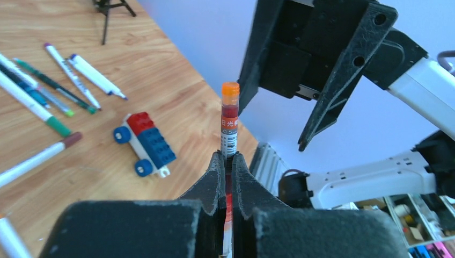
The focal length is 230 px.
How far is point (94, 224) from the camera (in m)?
0.032
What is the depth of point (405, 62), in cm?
26.7
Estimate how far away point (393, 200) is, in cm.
409.9
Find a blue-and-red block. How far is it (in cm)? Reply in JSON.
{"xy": [156, 148], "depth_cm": 36.3}
